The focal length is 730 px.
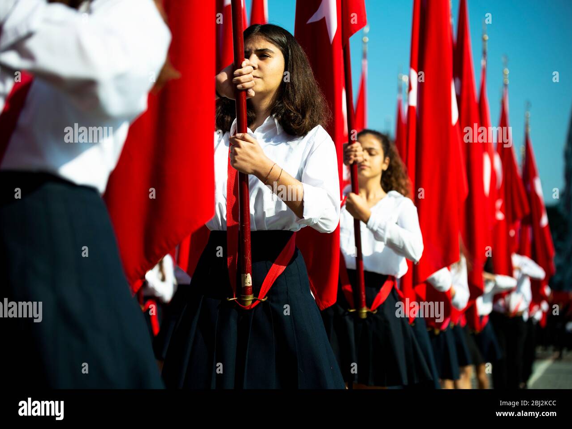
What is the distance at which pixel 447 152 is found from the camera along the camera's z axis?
6552 millimetres

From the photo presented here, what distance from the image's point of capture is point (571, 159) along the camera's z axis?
108 ft

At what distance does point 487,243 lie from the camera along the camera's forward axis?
26.9 ft

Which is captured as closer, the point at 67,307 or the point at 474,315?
the point at 67,307

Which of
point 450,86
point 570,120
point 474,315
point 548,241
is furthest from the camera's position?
point 570,120

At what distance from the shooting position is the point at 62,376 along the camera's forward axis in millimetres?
1663

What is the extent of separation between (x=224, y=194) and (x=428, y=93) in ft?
13.0

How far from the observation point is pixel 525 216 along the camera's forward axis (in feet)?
45.3

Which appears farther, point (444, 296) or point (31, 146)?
point (444, 296)

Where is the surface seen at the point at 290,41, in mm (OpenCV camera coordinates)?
(22, -792, 3324)

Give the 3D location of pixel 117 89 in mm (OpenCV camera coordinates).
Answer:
(-389, -287, 1674)

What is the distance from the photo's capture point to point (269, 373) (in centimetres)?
282

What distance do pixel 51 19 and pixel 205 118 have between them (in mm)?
1389

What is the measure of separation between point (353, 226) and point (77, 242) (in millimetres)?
3776

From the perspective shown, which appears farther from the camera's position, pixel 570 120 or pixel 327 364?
pixel 570 120

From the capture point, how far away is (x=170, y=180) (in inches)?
118

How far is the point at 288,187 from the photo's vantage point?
282 cm

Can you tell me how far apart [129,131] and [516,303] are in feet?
32.5

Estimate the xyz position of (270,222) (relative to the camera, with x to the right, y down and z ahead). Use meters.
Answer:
(-0.07, 0.03, 3.01)

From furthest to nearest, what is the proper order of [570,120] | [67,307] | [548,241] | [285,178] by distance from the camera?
[570,120] → [548,241] → [285,178] → [67,307]

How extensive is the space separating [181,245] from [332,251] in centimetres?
200

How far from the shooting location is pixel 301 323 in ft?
9.53

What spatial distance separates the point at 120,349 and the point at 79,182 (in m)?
0.41
